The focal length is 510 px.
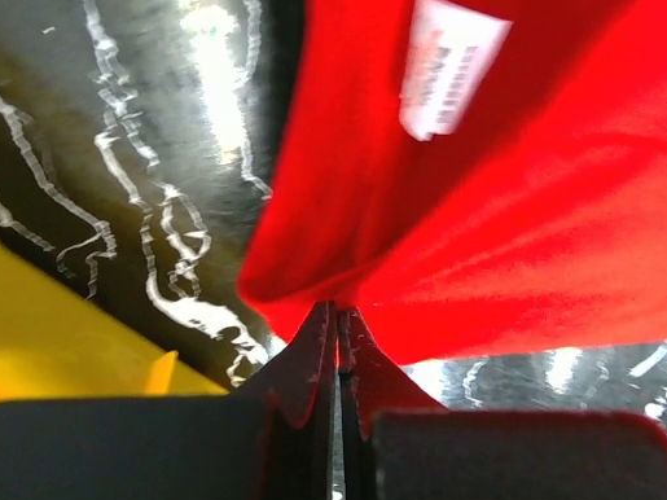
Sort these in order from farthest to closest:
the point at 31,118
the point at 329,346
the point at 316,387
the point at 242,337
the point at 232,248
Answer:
1. the point at 242,337
2. the point at 232,248
3. the point at 31,118
4. the point at 329,346
5. the point at 316,387

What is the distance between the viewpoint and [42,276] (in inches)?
6.13

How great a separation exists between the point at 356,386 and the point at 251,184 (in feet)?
0.253

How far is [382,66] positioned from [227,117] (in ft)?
0.139

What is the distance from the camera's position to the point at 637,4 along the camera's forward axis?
0.372 ft

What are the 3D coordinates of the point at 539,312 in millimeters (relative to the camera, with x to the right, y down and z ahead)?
(69, 21, 167)

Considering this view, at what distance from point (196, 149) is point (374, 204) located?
5.1 centimetres

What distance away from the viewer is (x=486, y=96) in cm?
12.6

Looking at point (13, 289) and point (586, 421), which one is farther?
point (13, 289)

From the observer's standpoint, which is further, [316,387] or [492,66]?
[492,66]

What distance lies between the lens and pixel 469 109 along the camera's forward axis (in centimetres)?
12.8

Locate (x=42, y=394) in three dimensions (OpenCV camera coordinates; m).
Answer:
(-0.073, 0.036, 0.127)

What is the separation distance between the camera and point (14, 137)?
134 millimetres

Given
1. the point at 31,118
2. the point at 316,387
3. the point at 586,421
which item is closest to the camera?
the point at 586,421

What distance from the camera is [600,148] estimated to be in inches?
5.23

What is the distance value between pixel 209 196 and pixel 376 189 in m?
0.048

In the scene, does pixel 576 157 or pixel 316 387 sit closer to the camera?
pixel 316 387

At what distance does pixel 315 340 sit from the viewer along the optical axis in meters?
0.113

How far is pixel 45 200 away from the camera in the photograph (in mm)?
146

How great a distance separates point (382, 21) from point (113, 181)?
0.085m

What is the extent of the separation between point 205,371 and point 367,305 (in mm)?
77

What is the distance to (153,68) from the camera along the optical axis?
4.90 inches

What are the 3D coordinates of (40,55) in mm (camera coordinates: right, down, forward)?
(-70, -47, 122)
